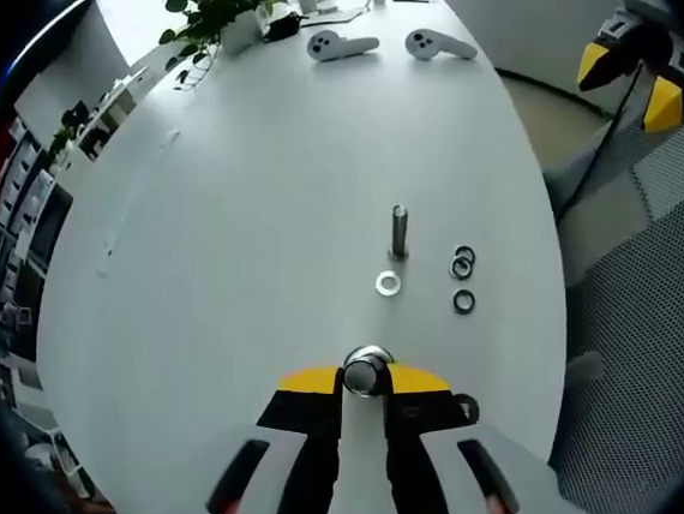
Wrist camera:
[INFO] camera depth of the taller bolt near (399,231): 162 mm
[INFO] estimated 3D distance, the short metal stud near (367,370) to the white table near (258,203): 199 mm
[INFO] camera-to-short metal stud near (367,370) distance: 121 mm
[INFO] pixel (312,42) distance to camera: 348 mm
